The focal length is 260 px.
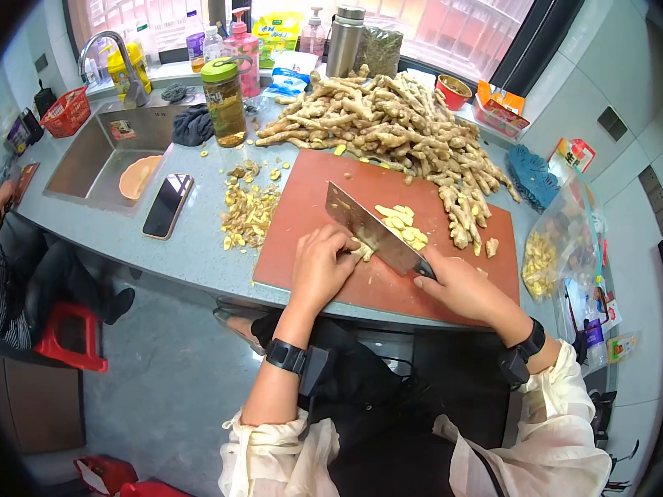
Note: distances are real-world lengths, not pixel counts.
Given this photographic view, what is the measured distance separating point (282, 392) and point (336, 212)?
29.2cm

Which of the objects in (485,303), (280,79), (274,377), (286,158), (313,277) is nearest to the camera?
(485,303)

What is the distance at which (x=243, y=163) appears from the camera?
1.592 ft

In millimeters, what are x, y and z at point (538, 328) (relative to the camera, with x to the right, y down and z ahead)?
(277, 111, 246)

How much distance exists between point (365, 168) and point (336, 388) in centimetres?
47.0

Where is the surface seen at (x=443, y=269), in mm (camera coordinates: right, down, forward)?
(145, 28, 308)

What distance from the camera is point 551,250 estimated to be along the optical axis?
468 mm

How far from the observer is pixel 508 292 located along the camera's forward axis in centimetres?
43.9

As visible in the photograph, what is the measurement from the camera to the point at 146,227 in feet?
1.328

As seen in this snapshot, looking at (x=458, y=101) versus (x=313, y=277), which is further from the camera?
(x=458, y=101)

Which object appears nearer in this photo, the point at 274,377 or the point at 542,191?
the point at 274,377

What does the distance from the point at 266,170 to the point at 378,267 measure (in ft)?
0.973

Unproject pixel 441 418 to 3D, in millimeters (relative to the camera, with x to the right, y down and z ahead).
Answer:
(209, 336, 381)

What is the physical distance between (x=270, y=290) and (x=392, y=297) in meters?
0.202

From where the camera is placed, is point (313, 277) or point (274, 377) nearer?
point (274, 377)

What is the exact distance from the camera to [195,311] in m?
1.148

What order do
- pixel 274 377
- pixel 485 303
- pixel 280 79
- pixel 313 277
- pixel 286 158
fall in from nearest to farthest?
1. pixel 485 303
2. pixel 274 377
3. pixel 313 277
4. pixel 286 158
5. pixel 280 79

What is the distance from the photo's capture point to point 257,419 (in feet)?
0.899

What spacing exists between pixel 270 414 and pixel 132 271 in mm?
1254

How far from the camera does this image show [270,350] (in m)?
0.323

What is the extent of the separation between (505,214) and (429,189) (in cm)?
22.2

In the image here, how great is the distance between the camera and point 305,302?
0.341 metres

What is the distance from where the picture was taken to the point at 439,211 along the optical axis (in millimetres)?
491
